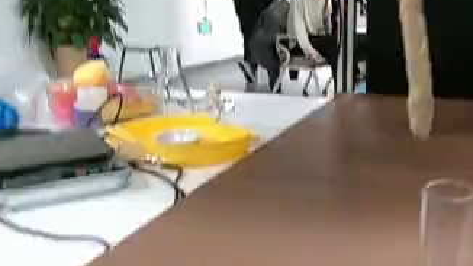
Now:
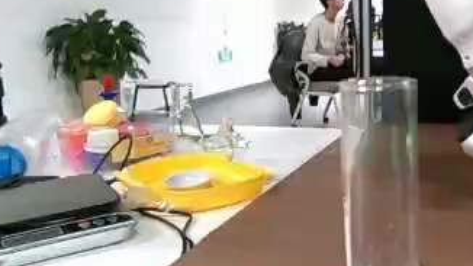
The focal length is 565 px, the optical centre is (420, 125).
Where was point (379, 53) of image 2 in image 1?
[362, 29]
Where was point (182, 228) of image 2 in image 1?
[173, 180]
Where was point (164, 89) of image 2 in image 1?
[151, 53]
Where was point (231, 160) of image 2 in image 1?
[218, 121]
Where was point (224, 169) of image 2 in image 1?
[212, 129]
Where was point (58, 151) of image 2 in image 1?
[48, 109]
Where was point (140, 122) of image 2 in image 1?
[128, 84]
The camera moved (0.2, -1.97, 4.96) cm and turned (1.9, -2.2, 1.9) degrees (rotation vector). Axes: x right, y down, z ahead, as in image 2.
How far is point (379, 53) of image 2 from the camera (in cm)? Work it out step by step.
Same point in image 1: (362, 29)
Lens distortion: small
With the camera's turn undone = (362, 29) rotated by (-1.9, 2.2, -1.9) degrees = (381, 50)
Disparity in y = 50 - 53 = -3 px, too small to triangulate
Depth ≈ 137.0 cm
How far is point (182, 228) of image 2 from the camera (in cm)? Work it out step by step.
Same point in image 1: (173, 180)
Lens distortion: small
With the camera's turn undone = (173, 180) rotated by (-1.9, 2.2, -1.9) degrees = (200, 206)
Disparity in y = 206 - 228 = -22 px
Pixels from centre = 206 - 125 = 81 px
Depth = (focal length · move down - pixels from centre · move ahead) / disparity = (565 · (-1.97) - 81 · 4.96) / (-22) = (-1113.05 - 401.76) / (-22) = -1514.81 / (-22) = 68.9 cm
